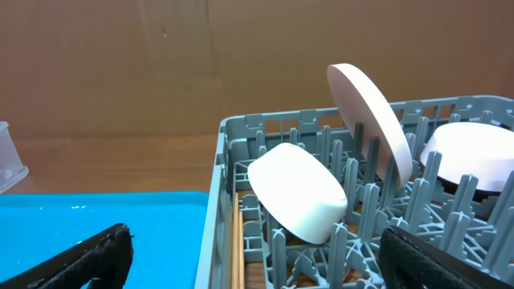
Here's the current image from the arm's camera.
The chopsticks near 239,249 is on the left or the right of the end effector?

Left.

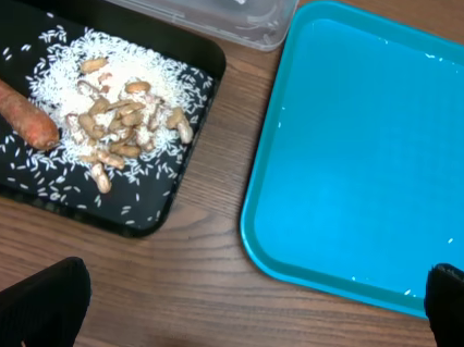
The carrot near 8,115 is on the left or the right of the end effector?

Left.

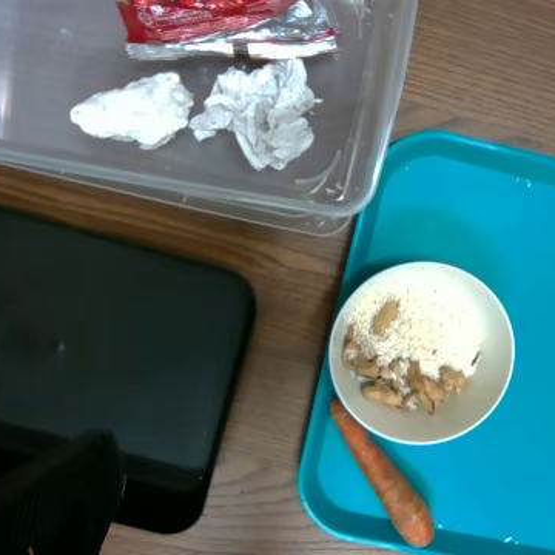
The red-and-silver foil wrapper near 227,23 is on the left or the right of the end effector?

Left.

